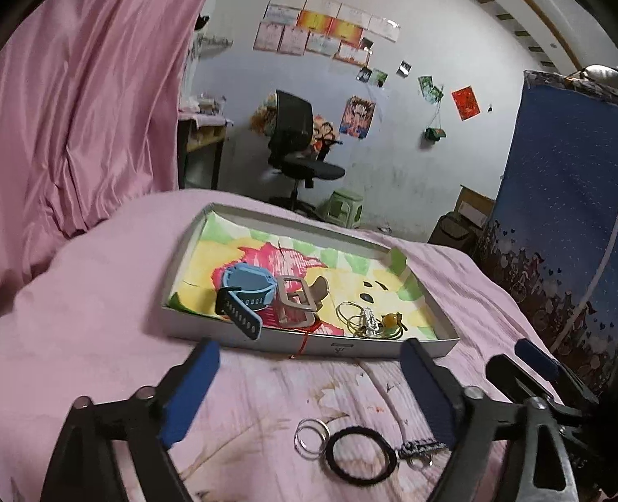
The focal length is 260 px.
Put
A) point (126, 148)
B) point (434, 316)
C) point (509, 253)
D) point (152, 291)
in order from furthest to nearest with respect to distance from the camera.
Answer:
point (509, 253), point (126, 148), point (434, 316), point (152, 291)

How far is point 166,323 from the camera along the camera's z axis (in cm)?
17.9

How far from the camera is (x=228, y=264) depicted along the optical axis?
30.4 centimetres

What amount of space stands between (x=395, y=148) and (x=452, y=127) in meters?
0.702

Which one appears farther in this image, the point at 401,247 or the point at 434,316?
the point at 401,247

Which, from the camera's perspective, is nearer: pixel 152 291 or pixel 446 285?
pixel 152 291

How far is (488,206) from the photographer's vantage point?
1.288m

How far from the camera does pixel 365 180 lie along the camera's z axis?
217.4cm

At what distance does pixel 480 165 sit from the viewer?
221.7 cm

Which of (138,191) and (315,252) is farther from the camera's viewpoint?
(138,191)

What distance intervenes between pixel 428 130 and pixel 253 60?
1.625 metres

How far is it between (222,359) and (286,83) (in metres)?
2.076

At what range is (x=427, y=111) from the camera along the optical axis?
1919 mm

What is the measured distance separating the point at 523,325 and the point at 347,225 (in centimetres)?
169.1

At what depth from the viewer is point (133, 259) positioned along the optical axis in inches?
10.06

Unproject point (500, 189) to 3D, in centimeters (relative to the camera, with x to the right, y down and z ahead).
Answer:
(105.6, -36.7, 109.4)

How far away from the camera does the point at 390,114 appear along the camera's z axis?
191.8 cm

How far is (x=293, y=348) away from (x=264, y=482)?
0.121m

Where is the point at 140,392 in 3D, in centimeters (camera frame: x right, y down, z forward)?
(-5.5, 4.4, 5.9)

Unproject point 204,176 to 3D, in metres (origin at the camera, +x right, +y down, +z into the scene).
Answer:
(-0.848, -0.624, 1.909)

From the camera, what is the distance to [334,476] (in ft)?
0.399

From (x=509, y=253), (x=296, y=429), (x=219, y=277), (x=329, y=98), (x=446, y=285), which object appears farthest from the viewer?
(x=329, y=98)

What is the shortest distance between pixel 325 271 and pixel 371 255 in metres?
0.138
